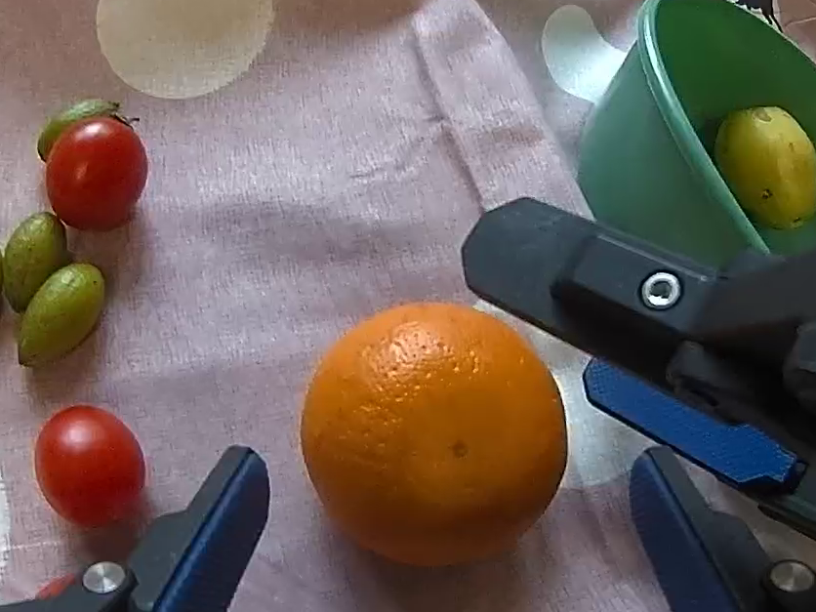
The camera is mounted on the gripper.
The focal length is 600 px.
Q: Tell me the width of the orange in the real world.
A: 58 mm wide.
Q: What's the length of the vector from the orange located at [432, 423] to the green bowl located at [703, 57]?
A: Just about 225 mm.
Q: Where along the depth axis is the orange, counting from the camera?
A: Estimated at 120 mm.
